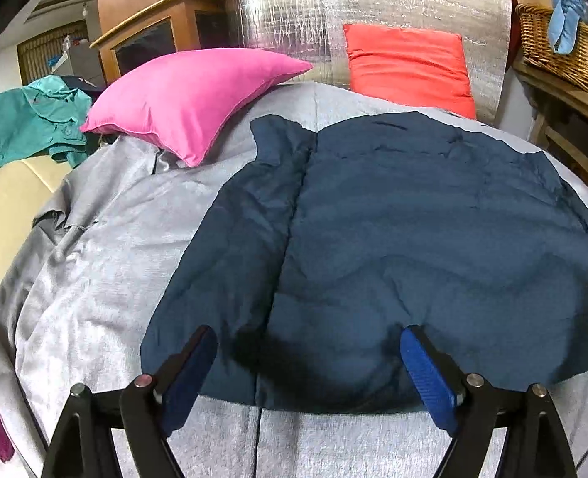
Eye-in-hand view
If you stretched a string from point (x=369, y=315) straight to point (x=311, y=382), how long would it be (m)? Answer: 0.045m
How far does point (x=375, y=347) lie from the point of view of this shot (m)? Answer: 0.113m
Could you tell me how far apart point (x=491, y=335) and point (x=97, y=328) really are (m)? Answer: 0.328m
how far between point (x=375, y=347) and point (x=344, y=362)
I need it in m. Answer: 0.017m
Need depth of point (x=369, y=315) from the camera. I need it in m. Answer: 0.122m
